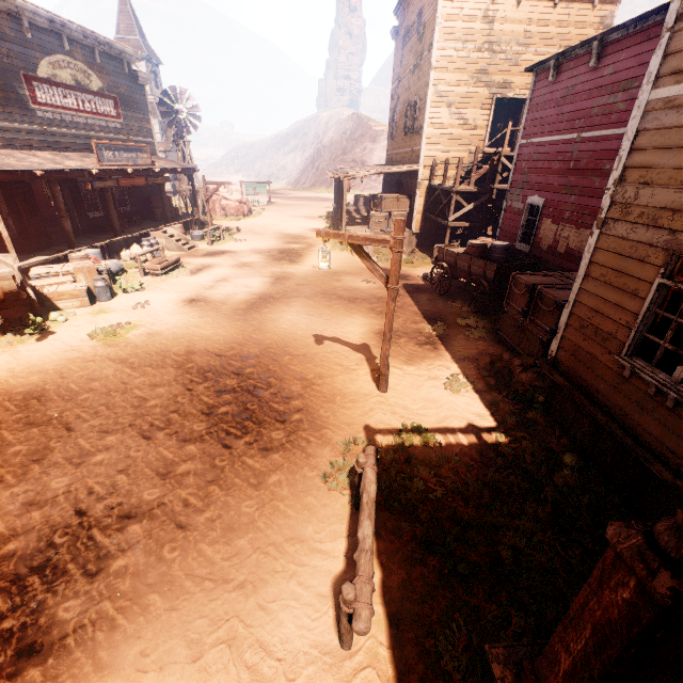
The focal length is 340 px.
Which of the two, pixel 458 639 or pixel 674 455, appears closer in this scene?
pixel 458 639

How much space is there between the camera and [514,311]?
28.7 ft

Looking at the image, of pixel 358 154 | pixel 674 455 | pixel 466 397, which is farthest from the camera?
pixel 358 154

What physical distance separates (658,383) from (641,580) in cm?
374

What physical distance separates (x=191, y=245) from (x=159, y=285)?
19.7 ft

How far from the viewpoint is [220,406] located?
257 inches

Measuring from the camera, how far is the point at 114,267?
1302 centimetres

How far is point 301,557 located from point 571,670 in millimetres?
2855

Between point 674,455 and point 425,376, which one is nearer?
point 674,455

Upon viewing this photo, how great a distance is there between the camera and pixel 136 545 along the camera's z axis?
162 inches

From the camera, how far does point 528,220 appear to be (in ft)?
40.4

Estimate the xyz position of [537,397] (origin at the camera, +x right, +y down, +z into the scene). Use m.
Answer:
(3.88, 1.11, 6.77)

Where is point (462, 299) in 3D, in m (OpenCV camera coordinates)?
(4.05, -1.41, 11.41)

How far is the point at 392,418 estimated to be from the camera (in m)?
6.29

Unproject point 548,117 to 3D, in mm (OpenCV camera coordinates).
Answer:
(6434, -6966, 10641)

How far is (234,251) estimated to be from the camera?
1773 centimetres

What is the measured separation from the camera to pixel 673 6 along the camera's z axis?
4.02 metres

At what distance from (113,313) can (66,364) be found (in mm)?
2996

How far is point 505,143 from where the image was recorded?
1549 centimetres

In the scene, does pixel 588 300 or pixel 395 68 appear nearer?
pixel 588 300

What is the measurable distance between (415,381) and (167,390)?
5.18 meters

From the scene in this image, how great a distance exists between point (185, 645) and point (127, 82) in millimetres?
23201

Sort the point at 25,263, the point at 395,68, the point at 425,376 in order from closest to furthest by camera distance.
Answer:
the point at 425,376, the point at 25,263, the point at 395,68
